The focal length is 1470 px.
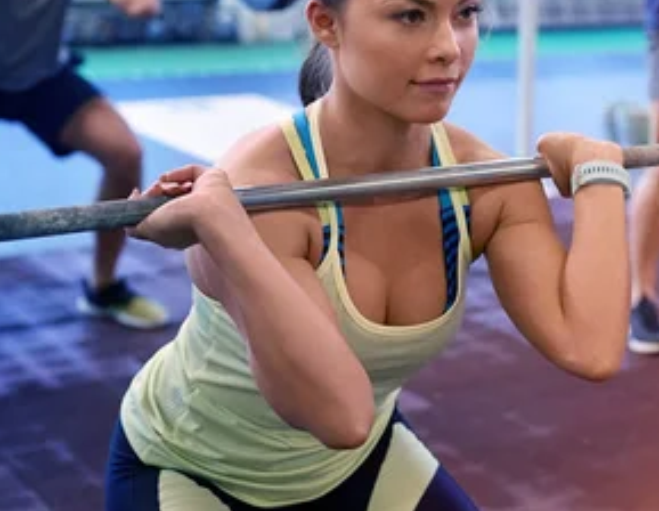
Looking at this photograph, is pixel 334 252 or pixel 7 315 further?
pixel 7 315

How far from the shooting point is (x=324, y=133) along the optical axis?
1.39m

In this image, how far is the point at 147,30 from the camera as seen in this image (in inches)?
348

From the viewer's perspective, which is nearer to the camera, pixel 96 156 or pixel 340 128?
pixel 340 128

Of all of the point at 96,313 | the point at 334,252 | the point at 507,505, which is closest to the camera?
the point at 334,252

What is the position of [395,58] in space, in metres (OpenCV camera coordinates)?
(0.06, -0.17, 1.28)

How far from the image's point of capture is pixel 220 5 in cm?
925

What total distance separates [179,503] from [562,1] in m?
9.49

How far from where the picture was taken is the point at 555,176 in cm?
144

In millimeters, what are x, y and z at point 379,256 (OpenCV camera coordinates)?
(47, 1, 1371)

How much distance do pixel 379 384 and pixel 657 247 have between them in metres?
2.03

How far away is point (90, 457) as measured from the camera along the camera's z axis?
2.71 metres

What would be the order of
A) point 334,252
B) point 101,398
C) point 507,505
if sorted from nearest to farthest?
point 334,252 → point 507,505 → point 101,398

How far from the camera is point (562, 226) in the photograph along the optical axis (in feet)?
14.1

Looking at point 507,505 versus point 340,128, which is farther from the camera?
point 507,505

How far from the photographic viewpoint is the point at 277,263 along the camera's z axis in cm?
123

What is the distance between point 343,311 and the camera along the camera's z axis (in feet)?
4.29

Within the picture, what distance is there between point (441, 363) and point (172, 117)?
3.40m

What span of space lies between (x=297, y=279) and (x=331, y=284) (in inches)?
1.4

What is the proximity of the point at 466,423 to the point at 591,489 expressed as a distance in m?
0.38

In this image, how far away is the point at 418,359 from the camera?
1.38m

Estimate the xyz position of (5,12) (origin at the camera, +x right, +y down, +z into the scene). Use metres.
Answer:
(-0.72, -0.54, 3.30)

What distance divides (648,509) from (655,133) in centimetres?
107
